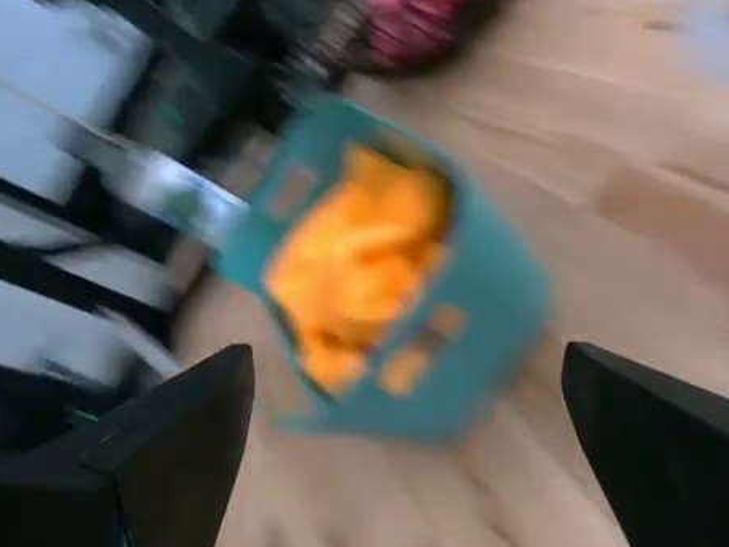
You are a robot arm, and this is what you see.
Determine whether point column 697, row 507 is positioned at a distance of less than 20 centimetres from the camera. (yes/no)
=> yes
depth of point column 549, row 303
=> 34.1 centimetres
Point column 298, row 131 — depth?
=> 47.1 centimetres
